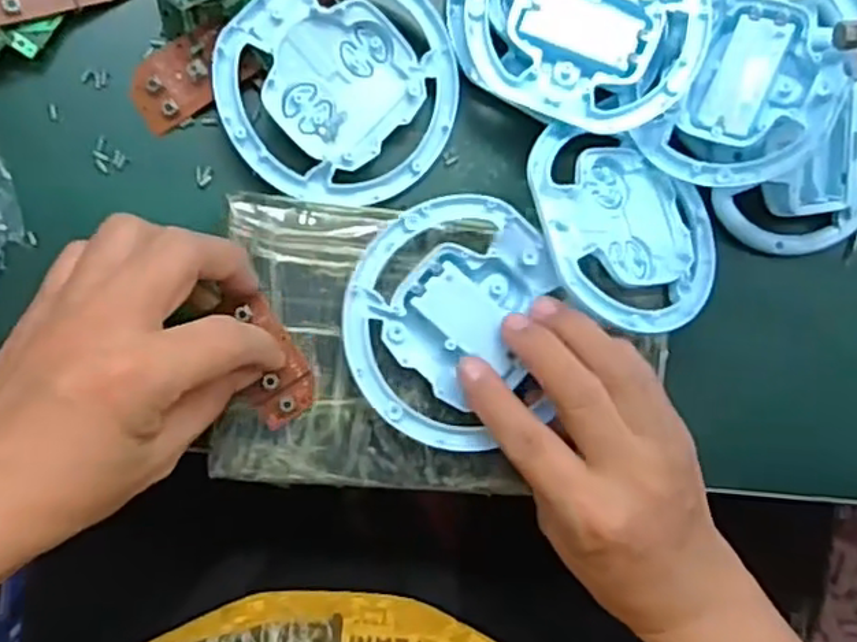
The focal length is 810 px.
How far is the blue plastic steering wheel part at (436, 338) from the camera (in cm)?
34.9
